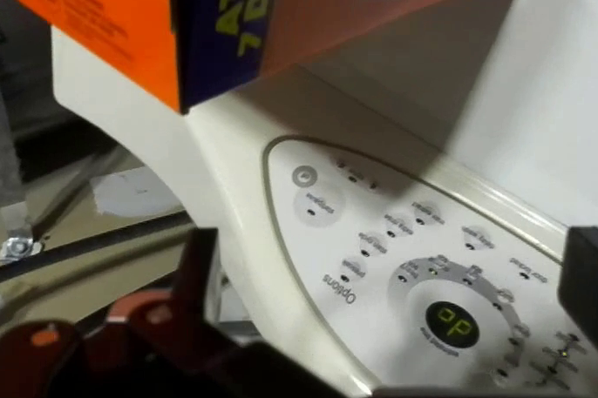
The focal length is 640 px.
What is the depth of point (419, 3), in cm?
29.4
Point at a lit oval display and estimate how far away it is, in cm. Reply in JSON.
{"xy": [451, 324], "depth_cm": 39.3}
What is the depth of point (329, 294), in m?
0.414
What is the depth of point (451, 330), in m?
0.390
